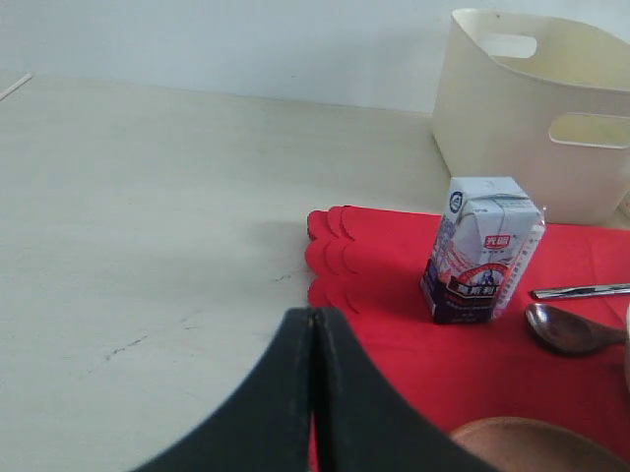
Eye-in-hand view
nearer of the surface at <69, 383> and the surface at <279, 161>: surface at <69, 383>
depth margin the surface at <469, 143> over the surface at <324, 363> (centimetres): 40.0
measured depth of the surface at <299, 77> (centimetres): 65.6
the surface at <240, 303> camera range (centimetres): 35.9
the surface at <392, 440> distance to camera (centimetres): 6.6
